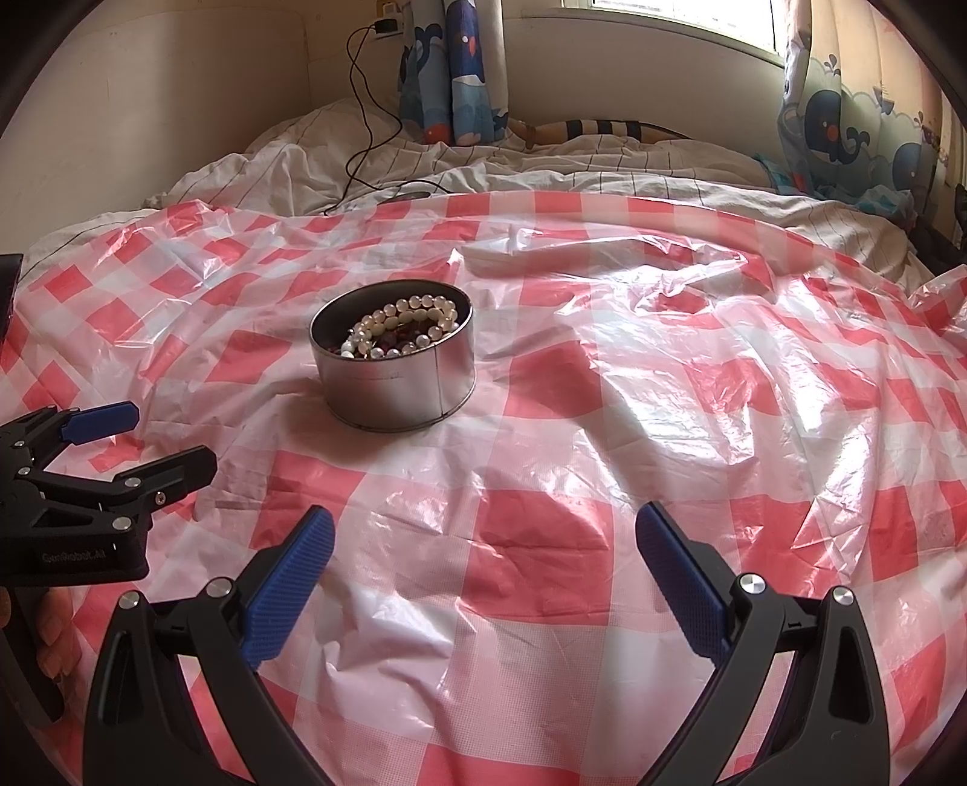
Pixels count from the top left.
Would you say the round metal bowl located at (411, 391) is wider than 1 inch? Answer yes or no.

Yes

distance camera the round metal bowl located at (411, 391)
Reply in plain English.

7.4 inches or so.

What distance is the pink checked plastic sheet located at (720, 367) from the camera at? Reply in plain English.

About 8.0 inches from the camera.

